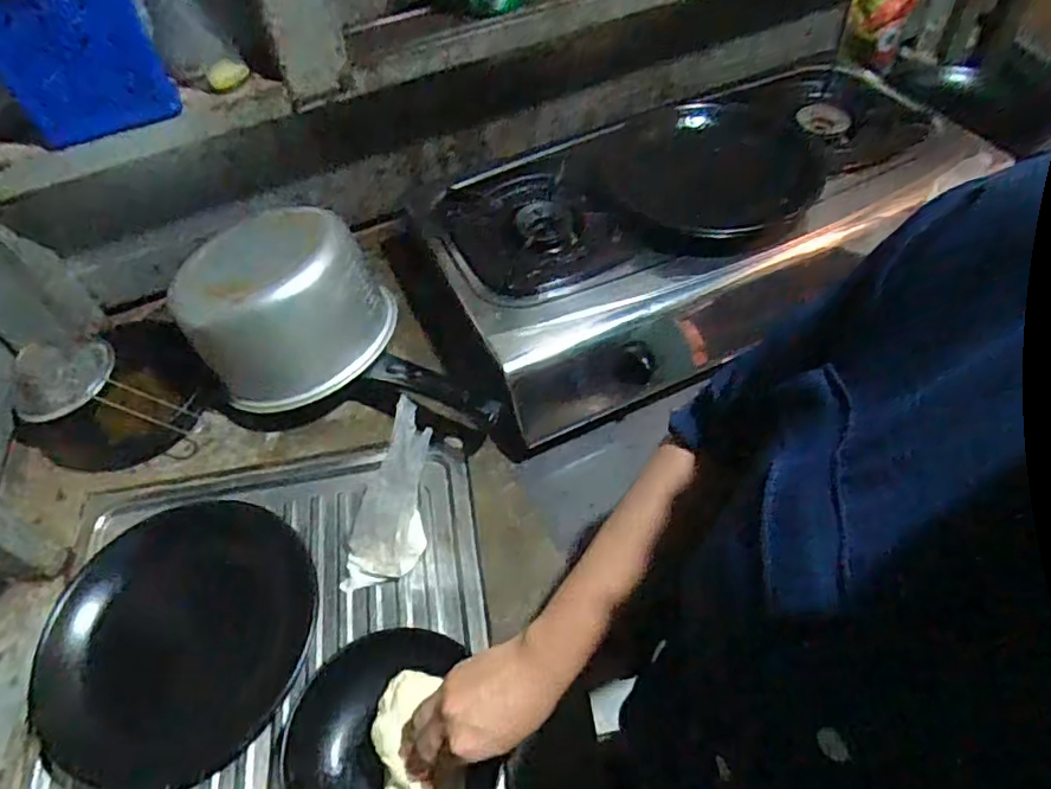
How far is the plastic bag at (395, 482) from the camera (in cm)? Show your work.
Opposite edges: (404, 394), (347, 592)
Real span ≈ 19.8 cm
Span in the image = √((404 − 347)² + (592 − 394)²) = 206 px
Focal length ≈ 660 px
Distance = focal length × real span / span in the image = 660 × 19.8 / 206 = 63.4 cm
